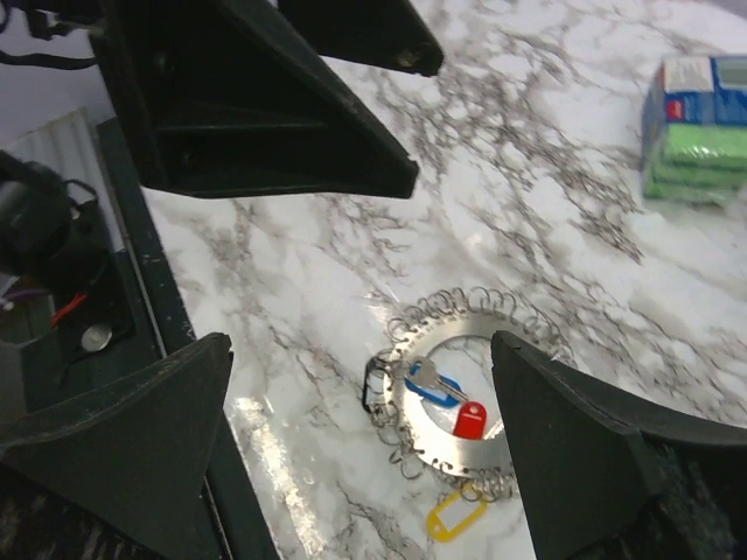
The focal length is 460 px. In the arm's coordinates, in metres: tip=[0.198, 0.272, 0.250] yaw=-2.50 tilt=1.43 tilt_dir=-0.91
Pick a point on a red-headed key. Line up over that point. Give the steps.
Red-headed key: pixel (473, 417)
Going straight down, the gripper lands at: (407, 470)
Gap right in the image ~ 0.053 m
Gap up in the image ~ 0.036 m
Image right, in the arm's axes = (cos(yaw), sin(yaw)) = (cos(-2.50), sin(-2.50)) = (-0.801, -0.598)
Image up, in the arm's axes = (-sin(yaw), cos(yaw)) = (0.598, -0.801)
Move = gap right * image right + gap up * image up = 0.053 * (-0.801, -0.598) + 0.036 * (0.598, -0.801) = (-0.021, -0.061) m
Target = tip + move = (0.198, 0.272) + (-0.021, -0.061) = (0.177, 0.211) m
Distance to move = sqrt((-0.021)**2 + (-0.061)**2) = 0.065 m
Lined up to begin with (within 0.02 m)? 0.065 >= 0.02, so no
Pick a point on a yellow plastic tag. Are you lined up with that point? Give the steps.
Yellow plastic tag: pixel (455, 513)
Going straight down, the gripper lands at: (407, 470)
Gap right in the image ~ 0.033 m
Gap up in the image ~ -0.031 m
Image right, in the arm's axes = (cos(yaw), sin(yaw)) = (cos(-2.50), sin(-2.50)) = (-0.801, -0.598)
Image up, in the arm's axes = (-sin(yaw), cos(yaw)) = (0.598, -0.801)
Move = gap right * image right + gap up * image up = 0.033 * (-0.801, -0.598) + (-0.031) * (0.598, -0.801) = (-0.045, 0.005) m
Target = tip + move = (0.198, 0.272) + (-0.045, 0.005) = (0.153, 0.277) m
Distance to move = sqrt((-0.045)**2 + 0.005**2) = 0.045 m
Lined up (within 0.02 m)? 0.045 >= 0.02, so no
